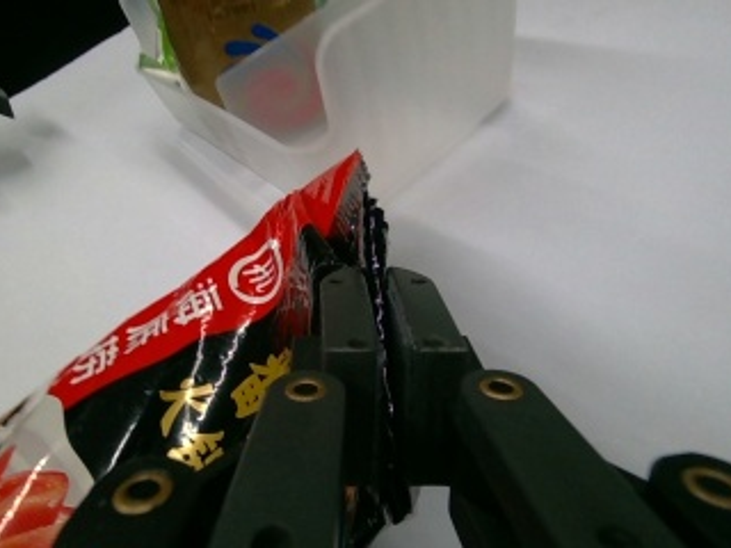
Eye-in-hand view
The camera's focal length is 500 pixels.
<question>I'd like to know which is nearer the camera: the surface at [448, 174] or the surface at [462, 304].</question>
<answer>the surface at [462, 304]</answer>
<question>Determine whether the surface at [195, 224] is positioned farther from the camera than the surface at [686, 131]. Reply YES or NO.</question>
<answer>YES</answer>
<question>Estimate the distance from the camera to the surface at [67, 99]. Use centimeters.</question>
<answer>46.1 cm</answer>
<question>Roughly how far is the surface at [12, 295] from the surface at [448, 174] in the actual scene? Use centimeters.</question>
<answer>26.1 cm</answer>
